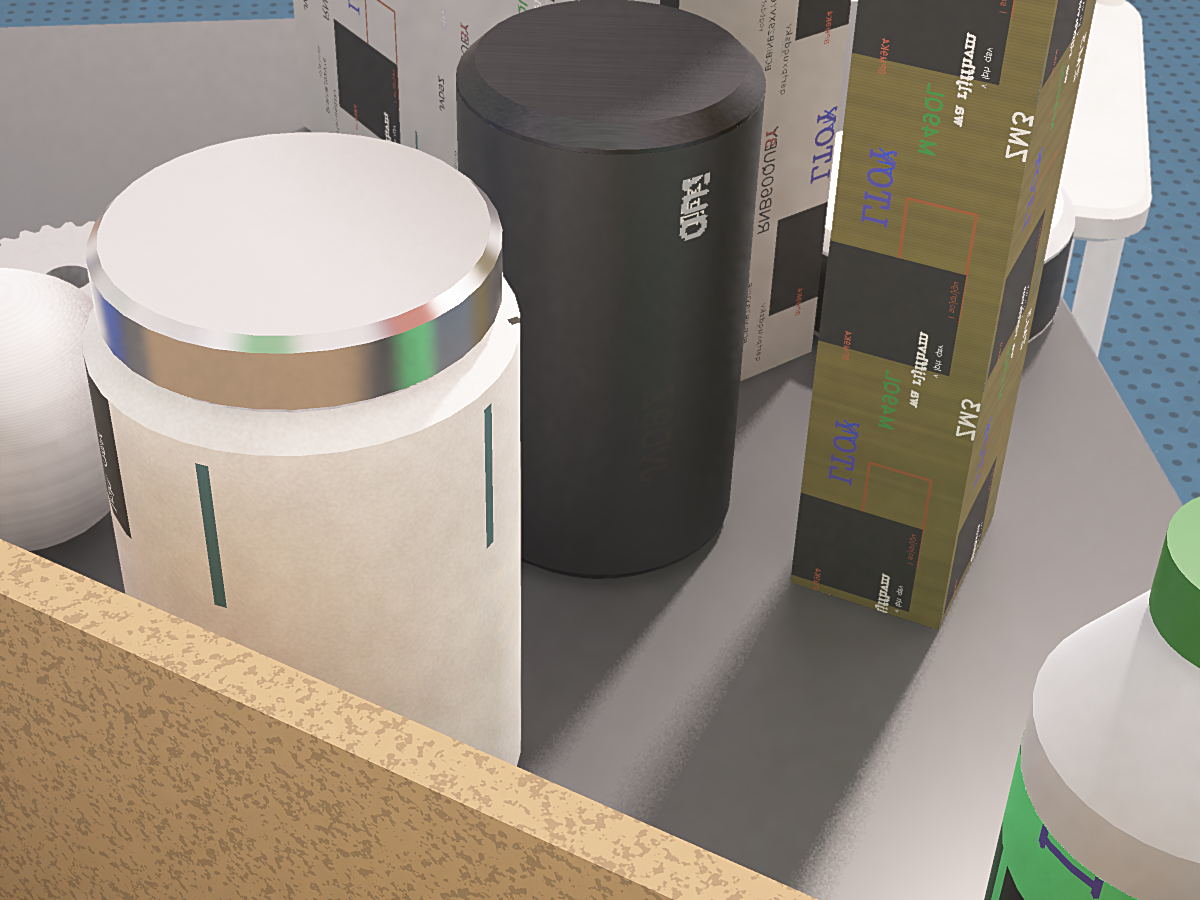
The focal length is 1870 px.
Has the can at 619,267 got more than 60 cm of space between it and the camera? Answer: no
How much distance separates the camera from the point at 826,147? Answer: roughly 48.3 cm
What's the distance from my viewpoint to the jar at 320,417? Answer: roughly 30.3 cm
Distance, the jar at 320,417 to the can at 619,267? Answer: roughly 10.5 cm
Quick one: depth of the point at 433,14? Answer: roughly 52.3 cm
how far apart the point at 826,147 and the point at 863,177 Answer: roughly 10.8 cm
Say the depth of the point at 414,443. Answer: roughly 30.9 cm
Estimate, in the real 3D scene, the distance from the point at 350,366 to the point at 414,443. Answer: roughly 1.9 cm
